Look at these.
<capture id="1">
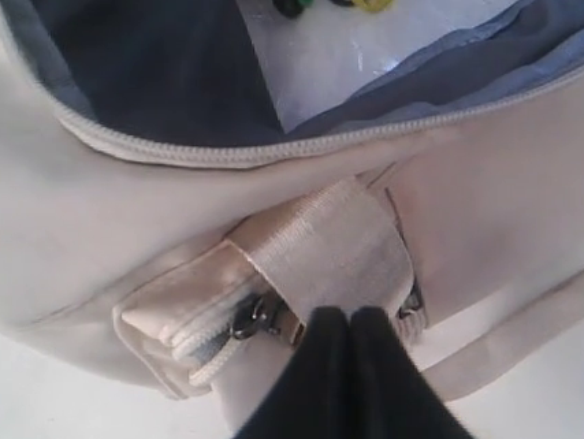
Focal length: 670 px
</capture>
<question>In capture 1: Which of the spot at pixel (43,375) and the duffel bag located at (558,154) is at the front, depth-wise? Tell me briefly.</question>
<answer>Should be the duffel bag located at (558,154).</answer>
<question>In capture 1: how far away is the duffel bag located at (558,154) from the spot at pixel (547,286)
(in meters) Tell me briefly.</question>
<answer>roughly 0.095m</answer>
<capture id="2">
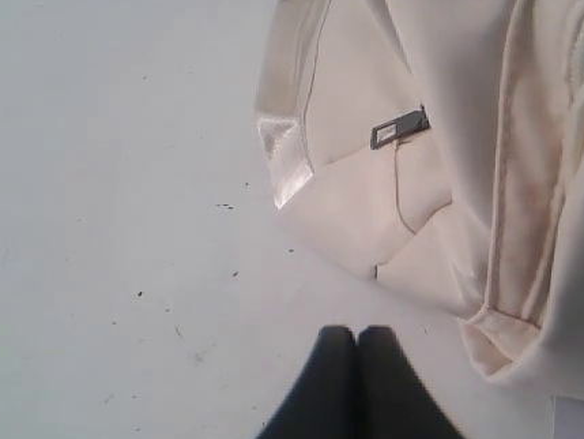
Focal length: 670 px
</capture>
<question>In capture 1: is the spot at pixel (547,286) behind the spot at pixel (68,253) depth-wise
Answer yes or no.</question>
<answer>Yes</answer>
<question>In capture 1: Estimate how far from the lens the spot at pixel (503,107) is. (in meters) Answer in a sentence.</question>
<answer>The depth is 0.164m.</answer>
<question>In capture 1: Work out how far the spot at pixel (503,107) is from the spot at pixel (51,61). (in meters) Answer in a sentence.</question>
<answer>It's about 0.112m.</answer>
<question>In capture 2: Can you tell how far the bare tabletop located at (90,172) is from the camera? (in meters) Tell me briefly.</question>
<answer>0.359m, roughly.</answer>
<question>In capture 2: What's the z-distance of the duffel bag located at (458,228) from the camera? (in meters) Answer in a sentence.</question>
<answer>That's 0.178m.</answer>
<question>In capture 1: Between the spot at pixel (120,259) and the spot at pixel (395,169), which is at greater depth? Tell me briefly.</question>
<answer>Probably the spot at pixel (395,169).</answer>
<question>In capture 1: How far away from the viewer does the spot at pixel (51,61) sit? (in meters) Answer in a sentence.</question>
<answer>The camera is 0.167m from the spot at pixel (51,61).</answer>
